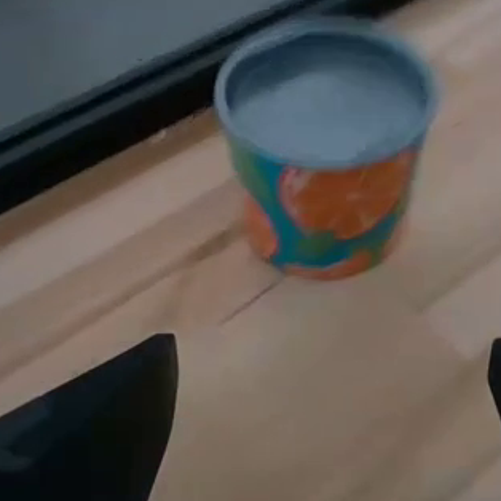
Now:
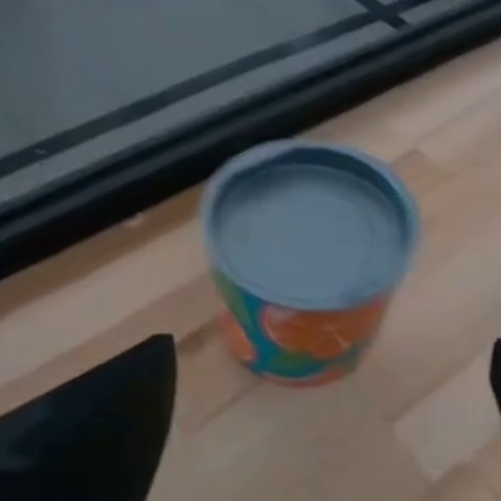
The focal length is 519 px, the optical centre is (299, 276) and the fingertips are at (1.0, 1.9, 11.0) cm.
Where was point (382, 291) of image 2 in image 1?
[404, 148]
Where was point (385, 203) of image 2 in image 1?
[402, 75]
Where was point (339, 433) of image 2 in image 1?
[368, 321]
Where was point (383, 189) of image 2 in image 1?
[398, 63]
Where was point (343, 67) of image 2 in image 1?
out of view
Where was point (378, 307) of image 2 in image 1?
[402, 171]
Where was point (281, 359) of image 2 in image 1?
[304, 244]
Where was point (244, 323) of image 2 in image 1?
[266, 204]
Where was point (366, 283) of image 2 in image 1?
[386, 141]
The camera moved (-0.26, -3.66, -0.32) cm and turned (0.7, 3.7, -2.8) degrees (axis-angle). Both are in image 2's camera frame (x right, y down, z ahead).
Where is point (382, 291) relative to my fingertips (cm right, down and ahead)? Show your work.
In image 1: (404, 148)
Lens distortion: small
With the camera's turn undone = (404, 148) rotated by (-0.7, -3.7, 2.8) degrees = (375, 160)
Parallax in y = 160 − 291 = -131 px
Pixels from centre = 160 − 276 = -116 px
Depth = (focal length × move down − pixels from centre × move ahead) / parallax = (519 × (-3.66) − (-116) × (-0.32)) / (-131) = (-1899.54 − 37.12) / (-131) = -1936.66 / (-131) = 14.8 cm
Right of the camera = (x − centre x) × depth / focal length = (382 − 299) × 14.8 / 519 = 2.4 cm
Down from the camera = (y − centre y) × depth / focal length = (291 − 276) × 14.8 / 519 = 0.4 cm
From the fingertips = (right, down, depth) − fingertips = (2.4, 0.4, 14.8) − (1.0, 1.9, 11.0) = (1.4, -1.5, 3.8) cm
Between the fingers? no
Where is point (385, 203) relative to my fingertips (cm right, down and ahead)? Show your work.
In image 1: (402, 75)
Lens distortion: small
With the camera's turn undone = (402, 75) rotated by (-0.7, -3.7, 2.8) degrees = (377, 89)
Parallax in y = 89 − 203 = -114 px
Pixels from centre = 89 − 276 = -187 px
Depth = (focal length × move down − pixels from centre × move ahead) / parallax = (519 × (-3.66) − (-187) × (-0.32)) / (-114) = (-1899.54 − 59.84) / (-114) = -1959.38 / (-114) = 17.2 cm
Right of the camera = (x − centre x) × depth / focal length = (385 − 299) × 17.2 / 519 = 2.9 cm
Down from the camera = (y − centre y) × depth / focal length = (203 − 276) × 17.2 / 519 = -2.4 cm
From the fingertips = (right, down, depth) − fingertips = (2.9, -2.4, 17.2) − (1.0, 1.9, 11.0) = (1.9, -4.3, 6.2) cm
Between the fingers? no
